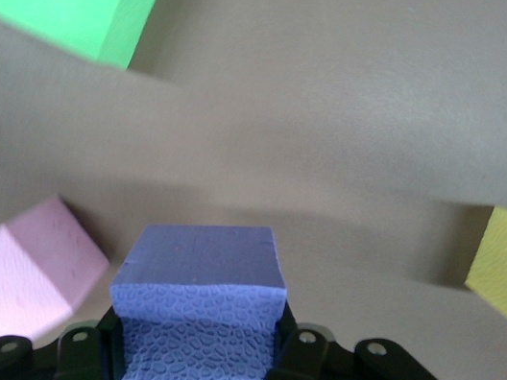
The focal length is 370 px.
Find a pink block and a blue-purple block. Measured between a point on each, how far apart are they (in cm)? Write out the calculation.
Pink block: pixel (22, 279), depth ≈ 20.1 cm
Blue-purple block: pixel (199, 291), depth ≈ 12.4 cm
Offset across the image ≈ 10.4 cm
Depth offset = 20.1 - 12.4 = 7.7 cm
Distance = √(offset across the image² + depth offset²) = √(10.4² + 7.7²) = 12.9 cm
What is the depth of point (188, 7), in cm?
22.8
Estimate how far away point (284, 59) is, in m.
0.234
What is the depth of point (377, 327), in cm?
27.5
